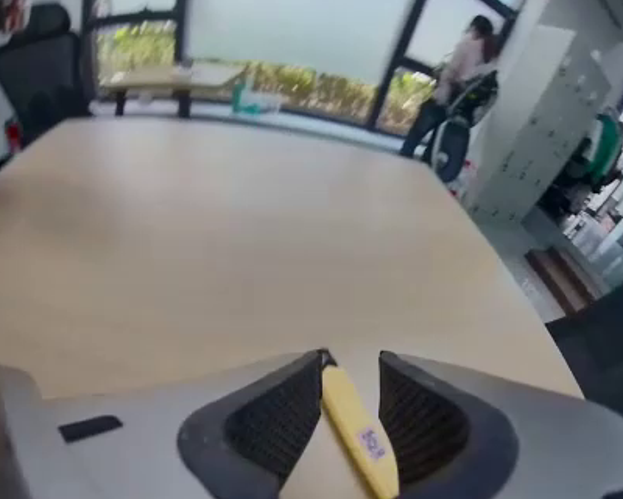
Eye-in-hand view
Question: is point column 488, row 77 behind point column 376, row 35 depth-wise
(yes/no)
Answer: No.

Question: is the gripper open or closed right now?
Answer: Partly open

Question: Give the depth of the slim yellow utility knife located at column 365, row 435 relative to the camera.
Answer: 18 cm.

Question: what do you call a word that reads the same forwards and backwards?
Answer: A palindrome

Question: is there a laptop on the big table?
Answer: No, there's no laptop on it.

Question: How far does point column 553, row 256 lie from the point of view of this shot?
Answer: 173 cm.

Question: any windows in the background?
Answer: Yes, there are windows along the back with greenery outside.

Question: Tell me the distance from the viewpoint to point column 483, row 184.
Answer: 174 cm.

